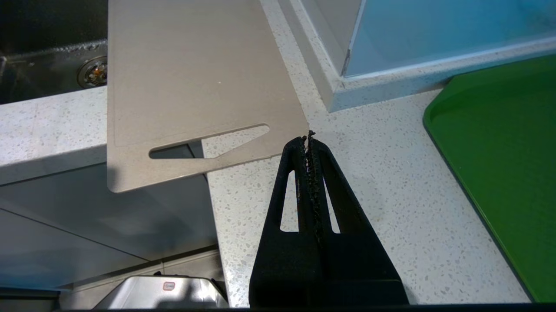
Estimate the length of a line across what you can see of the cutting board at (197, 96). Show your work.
Actual size ~ 26.3 cm
Endpoints: (107, 96), (297, 96)
Size in pixels = 297 - 107 = 190 px
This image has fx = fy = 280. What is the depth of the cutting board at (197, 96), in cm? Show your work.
Depth = focal length * actual size / size in pixels = 280 * 26.3 / 190 = 38.8 cm
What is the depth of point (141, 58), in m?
0.418
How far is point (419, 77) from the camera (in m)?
0.362
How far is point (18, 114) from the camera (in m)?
0.383
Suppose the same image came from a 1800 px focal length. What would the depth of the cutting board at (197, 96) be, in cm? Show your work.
Depth = focal length * actual size / size in pixels = 1800 * 26.3 / 190 = 249.2 cm
